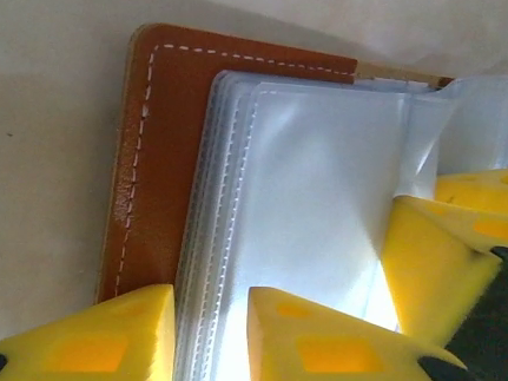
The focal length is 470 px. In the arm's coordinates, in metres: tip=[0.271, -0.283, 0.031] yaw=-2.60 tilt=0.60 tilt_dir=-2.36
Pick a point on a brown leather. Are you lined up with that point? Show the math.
Brown leather: at (175, 61)
Spot straight below the gripper: (209, 306)
Gap right in the picture ≈ -0.004 m
Gap up in the picture ≈ 0.049 m
Picture right, in the arm's axes = (cos(yaw), sin(yaw)) = (cos(-2.60), sin(-2.60)) = (-0.857, -0.516)
Picture up, in the arm's axes = (-sin(yaw), cos(yaw)) = (0.516, -0.857)
Move = gap right * picture right + gap up * picture up = -0.004 * (-0.857, -0.516) + 0.049 * (0.516, -0.857) = (0.029, -0.040) m
Target = tip + move = (0.271, -0.283) + (0.029, -0.040) = (0.300, -0.323) m
Distance to move = sqrt(0.029^2 + (-0.040)^2) = 0.049 m
Lined up (within 0.02 m)? 0.049 >= 0.02, so no
